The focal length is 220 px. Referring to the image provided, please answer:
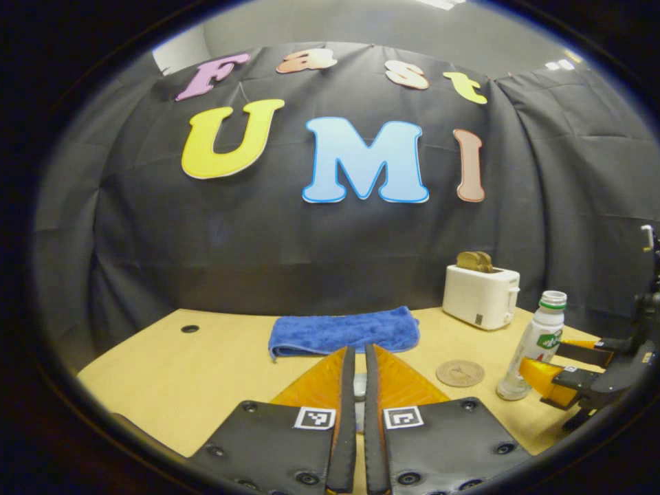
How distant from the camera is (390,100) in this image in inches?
24.61

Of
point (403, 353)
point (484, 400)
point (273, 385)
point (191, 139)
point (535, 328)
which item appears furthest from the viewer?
point (191, 139)

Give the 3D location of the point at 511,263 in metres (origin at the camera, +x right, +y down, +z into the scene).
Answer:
(0.716, 0.070, 0.662)

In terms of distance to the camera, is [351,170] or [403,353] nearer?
[403,353]

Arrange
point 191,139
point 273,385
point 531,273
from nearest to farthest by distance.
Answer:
point 273,385 < point 191,139 < point 531,273

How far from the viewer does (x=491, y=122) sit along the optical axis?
0.636 meters

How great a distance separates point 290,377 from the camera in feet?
1.170

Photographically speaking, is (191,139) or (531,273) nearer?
(191,139)

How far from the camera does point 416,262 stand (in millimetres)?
681

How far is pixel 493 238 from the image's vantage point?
690 mm

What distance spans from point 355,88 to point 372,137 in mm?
271

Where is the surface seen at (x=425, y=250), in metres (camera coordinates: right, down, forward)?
(0.309, 0.010, 0.678)

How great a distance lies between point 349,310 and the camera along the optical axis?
692 millimetres

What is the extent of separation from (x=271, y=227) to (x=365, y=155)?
0.382m

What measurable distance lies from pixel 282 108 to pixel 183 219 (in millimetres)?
528

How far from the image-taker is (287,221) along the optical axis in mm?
648

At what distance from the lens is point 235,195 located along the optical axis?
24.67 inches

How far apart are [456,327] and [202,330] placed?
0.744m

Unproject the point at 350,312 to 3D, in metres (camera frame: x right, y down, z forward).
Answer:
(0.064, 0.240, 0.693)

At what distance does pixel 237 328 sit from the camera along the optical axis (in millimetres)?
574

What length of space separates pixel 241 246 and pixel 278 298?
0.714 feet

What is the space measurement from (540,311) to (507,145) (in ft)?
2.958

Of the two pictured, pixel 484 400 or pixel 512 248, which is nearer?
pixel 484 400
